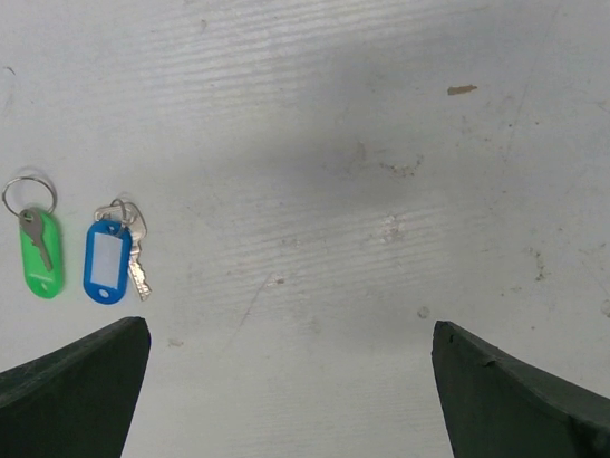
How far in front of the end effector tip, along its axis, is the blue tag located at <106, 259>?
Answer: about 8.1 centimeters
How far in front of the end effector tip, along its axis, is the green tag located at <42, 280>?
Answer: about 7.6 centimeters
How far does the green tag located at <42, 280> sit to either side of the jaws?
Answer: left by 13.5 centimeters
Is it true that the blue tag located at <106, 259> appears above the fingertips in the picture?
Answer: yes
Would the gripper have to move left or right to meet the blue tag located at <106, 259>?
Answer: left
